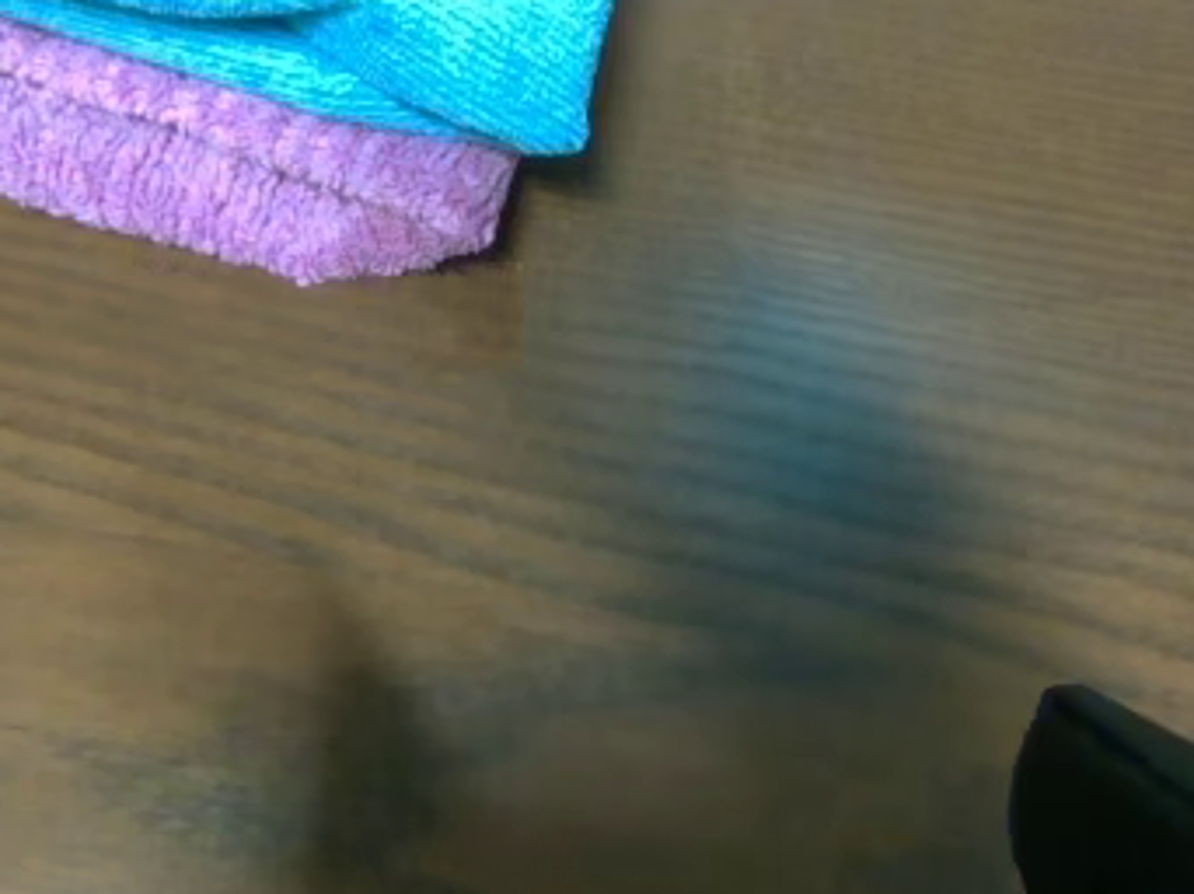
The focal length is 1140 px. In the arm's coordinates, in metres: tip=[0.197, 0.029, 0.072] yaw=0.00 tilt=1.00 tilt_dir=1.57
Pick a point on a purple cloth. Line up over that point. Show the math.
Purple cloth: at (113, 141)
Going straight down, the gripper lands at: (464, 869)
Gap right in the image ~ -0.068 m
Gap up in the image ~ 0.123 m
Image right, in the arm's axes = (cos(yaw), sin(yaw)) = (cos(0.00), sin(0.00)) = (1.000, 0.000)
Image up, in the arm's axes = (-sin(yaw), cos(yaw)) = (0.000, 1.000)
Move = gap right * image right + gap up * image up = -0.068 * (1.000, 0.000) + 0.123 * (0.000, 1.000) = (-0.068, 0.123) m
New position = tip + move = (0.197, 0.029) + (-0.068, 0.123) = (0.129, 0.152) m
Distance to move = sqrt((-0.068)**2 + 0.123**2) = 0.141 m
Lined up to begin with (within 0.02 m)? 0.141 >= 0.02, so no
